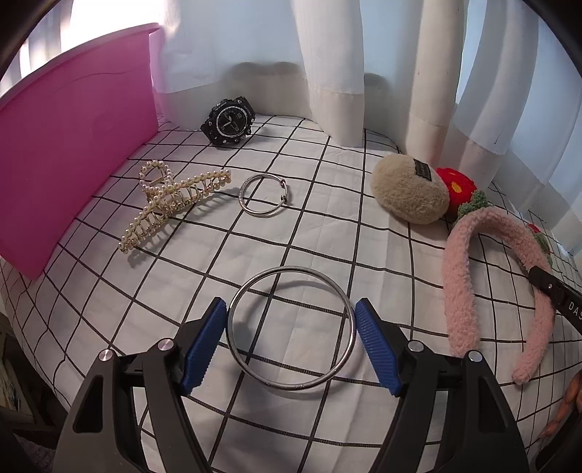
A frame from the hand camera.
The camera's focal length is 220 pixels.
Query: Let me check the distance from the spot at (225, 156) to the black watch located at (229, 122). (in centimetres)
Result: Roughly 4.2 cm in a straight line.
Query: Range to the black watch located at (229, 122), in centimetres?
Result: About 22.3 cm.
Query: Range to the spot at (346, 149), in centimetres?
Result: About 24.6 cm from the camera.
Query: whether the spot at (375, 418) is farther from the viewer than the spot at (465, 299)
Write 1 for yes and 0 for no.
Result: 0
Query: what is distance of the spot at (448, 321) to the camera
(in centimetres)
Result: 12.4 cm, roughly.
Query: Would the spot at (434, 234) be more than 40 cm from the camera in this shot? Write 1 for yes and 0 for no.
Result: 0
